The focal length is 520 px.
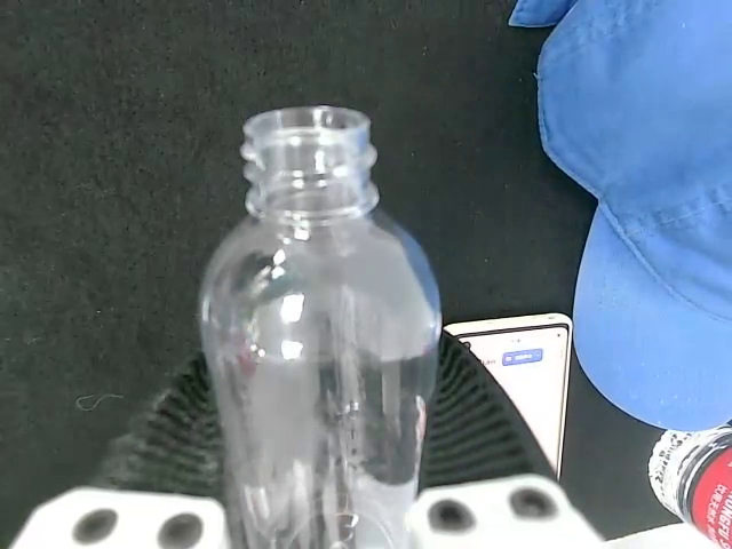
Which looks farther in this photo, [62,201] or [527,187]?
[527,187]

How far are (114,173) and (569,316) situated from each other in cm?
22.6

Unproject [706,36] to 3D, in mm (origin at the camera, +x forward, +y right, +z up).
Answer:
(178, 120, 80)

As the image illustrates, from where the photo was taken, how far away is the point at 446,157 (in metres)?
0.239

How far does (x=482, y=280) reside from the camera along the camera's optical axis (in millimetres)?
255

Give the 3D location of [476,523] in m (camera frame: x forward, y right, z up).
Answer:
(0.076, 0.017, -0.037)

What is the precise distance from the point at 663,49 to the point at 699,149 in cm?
3.8

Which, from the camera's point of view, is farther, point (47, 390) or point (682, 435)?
point (682, 435)

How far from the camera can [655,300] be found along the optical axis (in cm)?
24.8

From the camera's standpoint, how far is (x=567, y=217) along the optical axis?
260 millimetres

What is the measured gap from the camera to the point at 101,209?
0.207 metres

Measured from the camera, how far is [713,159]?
0.617 ft

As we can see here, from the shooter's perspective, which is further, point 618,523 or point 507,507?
point 618,523

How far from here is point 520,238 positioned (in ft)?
0.841

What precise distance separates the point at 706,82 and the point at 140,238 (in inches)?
8.62

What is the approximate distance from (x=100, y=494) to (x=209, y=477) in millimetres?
17

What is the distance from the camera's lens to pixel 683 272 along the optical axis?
22.2cm

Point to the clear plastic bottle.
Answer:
(311, 219)
